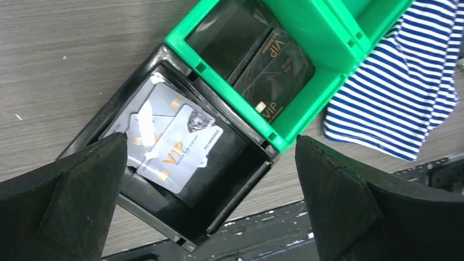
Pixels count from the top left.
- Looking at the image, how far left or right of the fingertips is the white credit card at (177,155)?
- The horizontal offset in the image from the tool tip to the white credit card at (177,155) is 3.7 cm left.
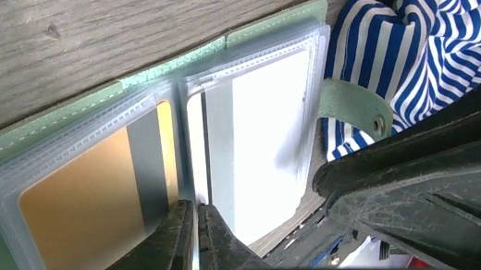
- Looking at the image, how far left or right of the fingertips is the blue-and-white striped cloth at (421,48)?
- The horizontal offset in the image from the tool tip to the blue-and-white striped cloth at (421,48) is 10.2 cm right.
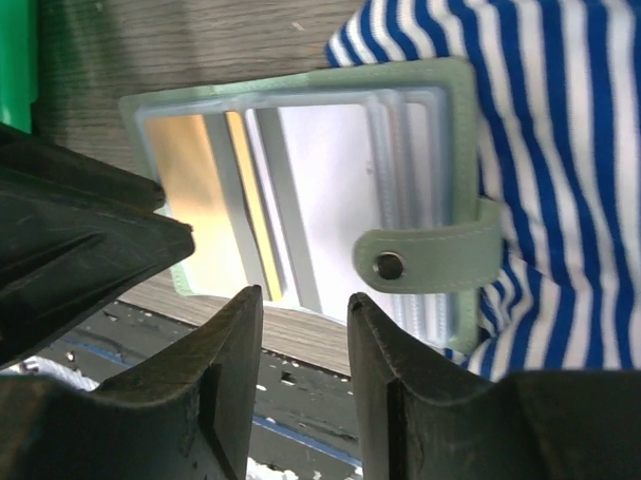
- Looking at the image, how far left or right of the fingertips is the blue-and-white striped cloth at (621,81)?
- The horizontal offset in the image from the tool tip to the blue-and-white striped cloth at (621,81) is 7.6 cm right.
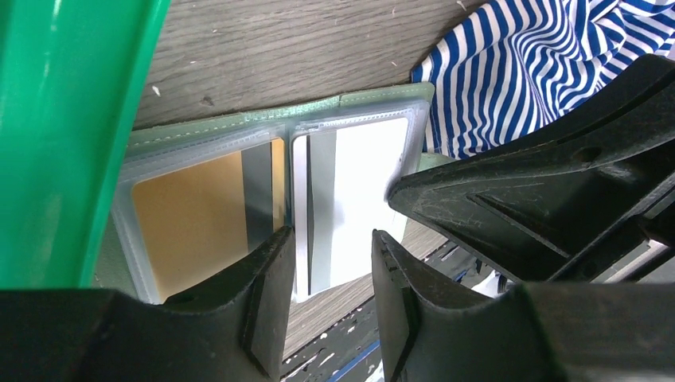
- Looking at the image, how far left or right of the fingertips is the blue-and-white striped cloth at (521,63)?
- The horizontal offset in the image from the tool tip to the blue-and-white striped cloth at (521,63) is 11.0 cm right.
